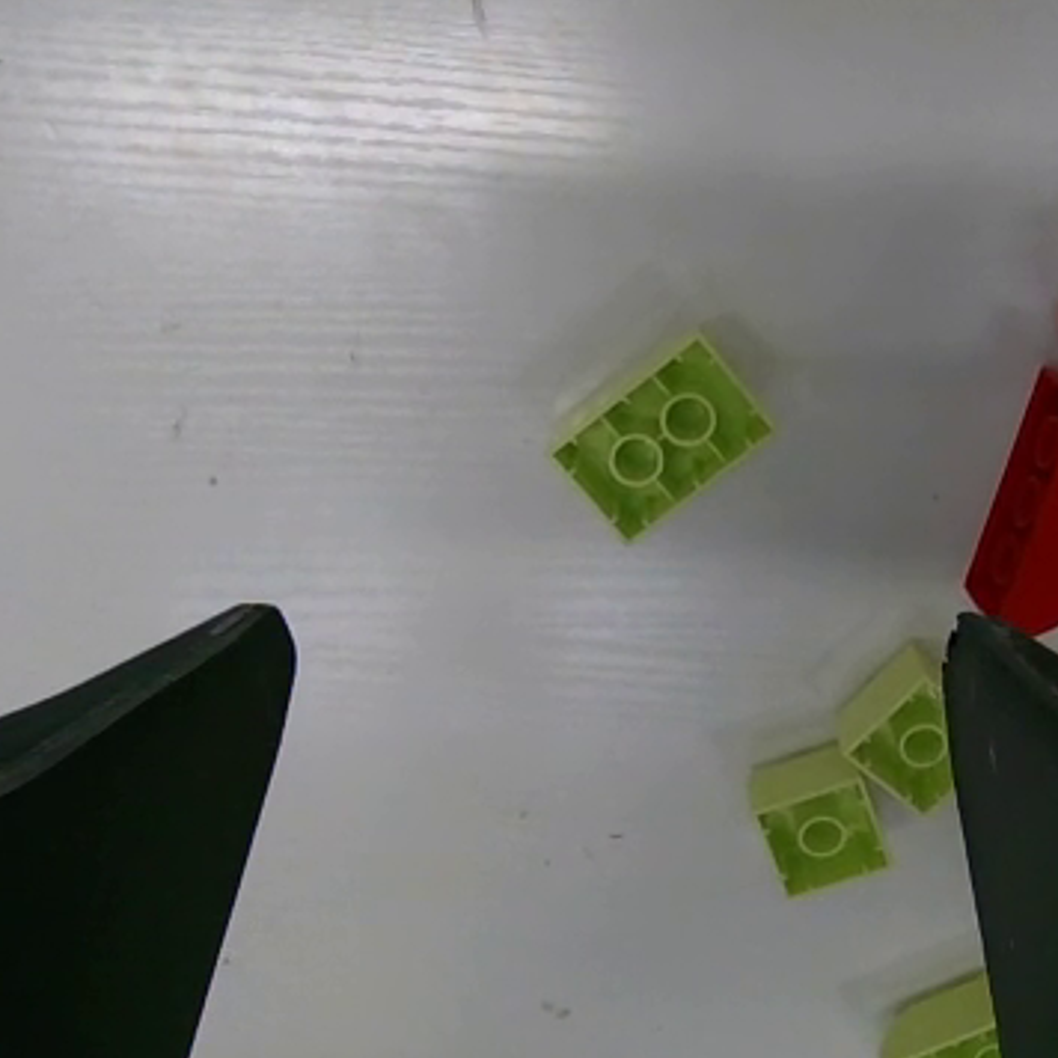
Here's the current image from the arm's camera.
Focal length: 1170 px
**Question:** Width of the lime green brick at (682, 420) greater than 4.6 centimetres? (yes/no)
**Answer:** no

